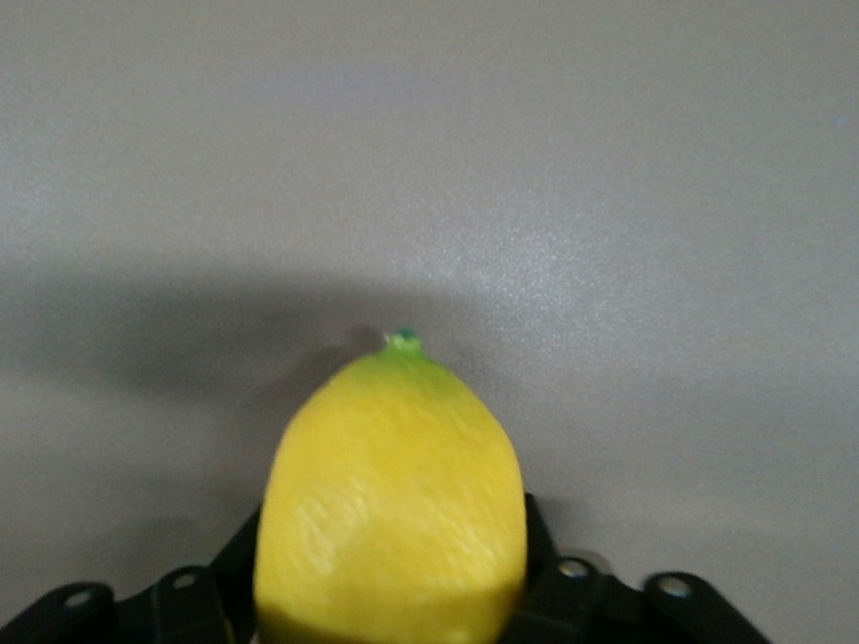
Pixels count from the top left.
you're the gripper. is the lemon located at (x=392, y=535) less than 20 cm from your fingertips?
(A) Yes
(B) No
A
